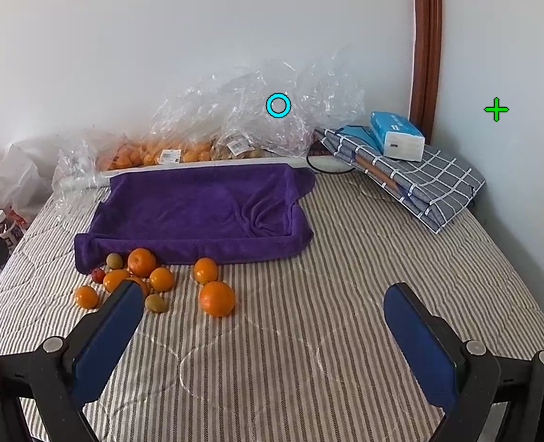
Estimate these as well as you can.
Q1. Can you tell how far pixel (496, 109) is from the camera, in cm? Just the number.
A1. 43.4

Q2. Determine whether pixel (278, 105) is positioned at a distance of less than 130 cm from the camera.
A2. yes

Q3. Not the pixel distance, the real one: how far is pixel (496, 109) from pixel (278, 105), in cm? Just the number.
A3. 46.9

